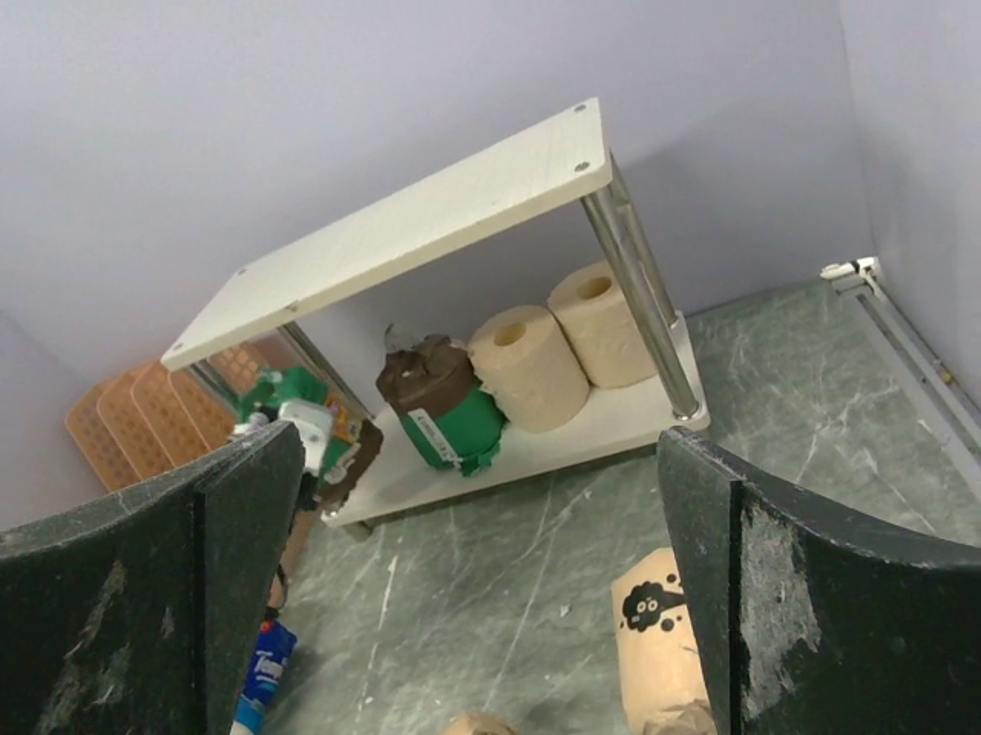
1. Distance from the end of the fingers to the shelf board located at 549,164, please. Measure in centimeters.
41.4
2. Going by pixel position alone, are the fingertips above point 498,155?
no
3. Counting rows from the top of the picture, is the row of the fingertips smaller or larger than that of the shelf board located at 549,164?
larger
